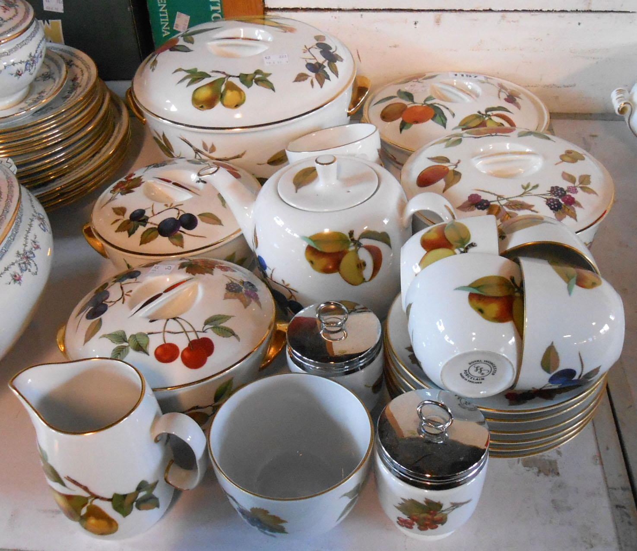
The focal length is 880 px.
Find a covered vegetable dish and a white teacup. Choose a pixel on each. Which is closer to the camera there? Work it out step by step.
Covered vegetable dish: pixel (244, 89), depth ~ 80.0 cm
White teacup: pixel (292, 452), depth ~ 67.3 cm
Comparison: 67.3 < 80.0
Answer: white teacup
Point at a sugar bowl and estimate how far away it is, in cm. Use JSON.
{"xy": [430, 461], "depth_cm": 56.1}
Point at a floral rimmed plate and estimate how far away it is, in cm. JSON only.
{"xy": [489, 403], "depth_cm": 61.1}
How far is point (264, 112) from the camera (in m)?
0.796
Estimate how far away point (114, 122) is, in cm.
96.6
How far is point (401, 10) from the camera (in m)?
0.979
